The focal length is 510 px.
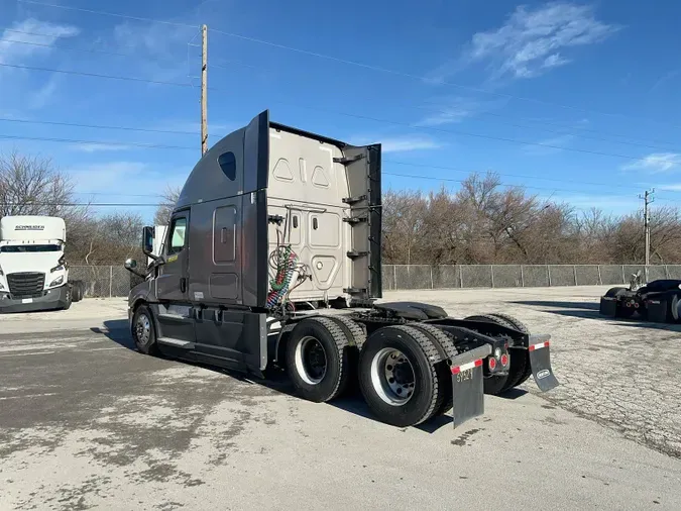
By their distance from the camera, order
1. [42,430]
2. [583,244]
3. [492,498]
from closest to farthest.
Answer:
[492,498] → [42,430] → [583,244]

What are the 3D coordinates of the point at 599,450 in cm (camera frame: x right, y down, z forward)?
(233, 175, 462)

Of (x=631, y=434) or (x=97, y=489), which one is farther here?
(x=631, y=434)

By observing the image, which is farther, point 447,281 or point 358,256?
point 447,281

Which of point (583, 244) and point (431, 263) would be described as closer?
point (431, 263)

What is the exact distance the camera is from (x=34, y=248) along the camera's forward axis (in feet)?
64.0

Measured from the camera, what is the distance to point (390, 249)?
39.4m

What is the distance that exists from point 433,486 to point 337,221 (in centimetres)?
486

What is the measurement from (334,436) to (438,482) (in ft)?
4.39

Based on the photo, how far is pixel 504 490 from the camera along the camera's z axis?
12.4 ft

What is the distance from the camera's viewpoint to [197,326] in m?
7.95

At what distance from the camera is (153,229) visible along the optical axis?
9047 millimetres

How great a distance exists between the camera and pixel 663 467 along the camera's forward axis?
4.23 meters

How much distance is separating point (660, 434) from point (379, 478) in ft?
9.87

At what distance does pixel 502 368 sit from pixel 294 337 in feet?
8.16

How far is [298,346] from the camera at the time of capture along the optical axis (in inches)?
251

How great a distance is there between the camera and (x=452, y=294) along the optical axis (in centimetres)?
3036

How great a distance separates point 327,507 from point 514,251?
45553 mm

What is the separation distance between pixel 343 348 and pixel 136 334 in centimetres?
541

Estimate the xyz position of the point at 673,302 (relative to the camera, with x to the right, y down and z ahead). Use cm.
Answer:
(924, 130, 1428)

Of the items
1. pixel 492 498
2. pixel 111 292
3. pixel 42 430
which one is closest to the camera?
pixel 492 498

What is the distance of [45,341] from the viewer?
11516 mm

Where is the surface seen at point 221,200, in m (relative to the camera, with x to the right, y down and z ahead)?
(-1.71, -0.79, 7.41)
